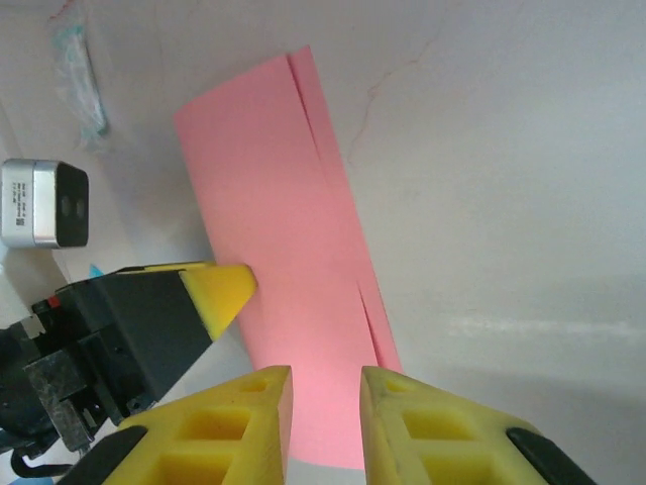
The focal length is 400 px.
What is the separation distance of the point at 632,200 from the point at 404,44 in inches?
3.22

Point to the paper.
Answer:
(283, 273)

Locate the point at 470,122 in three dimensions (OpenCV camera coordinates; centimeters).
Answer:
(4.7, -3.8, 12.4)

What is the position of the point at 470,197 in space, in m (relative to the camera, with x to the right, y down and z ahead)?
(0.050, -0.015, 0.131)

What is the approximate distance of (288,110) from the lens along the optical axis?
0.589 feet

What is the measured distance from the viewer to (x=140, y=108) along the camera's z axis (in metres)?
0.285

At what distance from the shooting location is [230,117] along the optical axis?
212 mm

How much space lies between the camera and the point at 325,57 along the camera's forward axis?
0.510 ft

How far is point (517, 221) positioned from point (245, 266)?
156 millimetres

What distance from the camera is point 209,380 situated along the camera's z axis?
357 millimetres

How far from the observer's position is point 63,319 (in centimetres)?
18.2

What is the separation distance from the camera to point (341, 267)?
18.6 cm

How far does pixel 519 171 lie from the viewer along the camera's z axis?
0.387 feet

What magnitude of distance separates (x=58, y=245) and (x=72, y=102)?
23.1 centimetres

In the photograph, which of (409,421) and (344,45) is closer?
(409,421)

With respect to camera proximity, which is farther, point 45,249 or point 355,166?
point 45,249

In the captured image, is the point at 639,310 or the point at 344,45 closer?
the point at 639,310

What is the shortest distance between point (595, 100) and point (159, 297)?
170 millimetres
